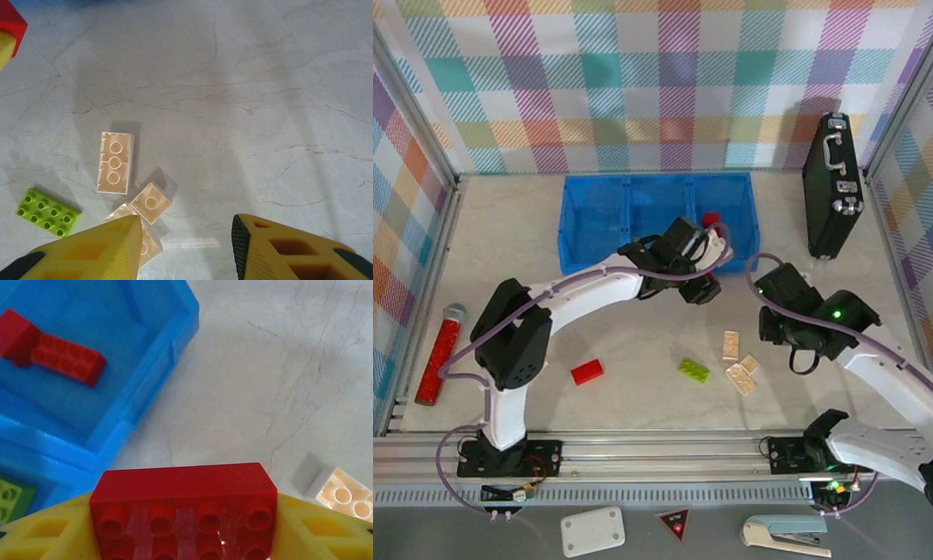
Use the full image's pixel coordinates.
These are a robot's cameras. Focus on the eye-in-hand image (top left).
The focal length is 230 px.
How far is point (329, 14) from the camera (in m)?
0.27
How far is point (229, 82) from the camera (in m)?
0.27
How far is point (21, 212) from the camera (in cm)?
24.8
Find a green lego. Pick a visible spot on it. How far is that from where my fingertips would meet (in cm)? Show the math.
Where the fingertips would meet: at (187, 227), depth ~ 9.3 cm
Green lego: at (48, 212), depth ~ 24.9 cm
Forward = object depth - fingertip depth = 24.9 - 9.3 = 15.6 cm
Right of the fingertips ~ -15.0 cm
Down from the fingertips ~ 4.3 cm
Straight-line distance = sqrt(forward**2 + right**2 + down**2) = sqrt(15.6**2 + (-15.0)**2 + 4.3**2) = 22.1 cm
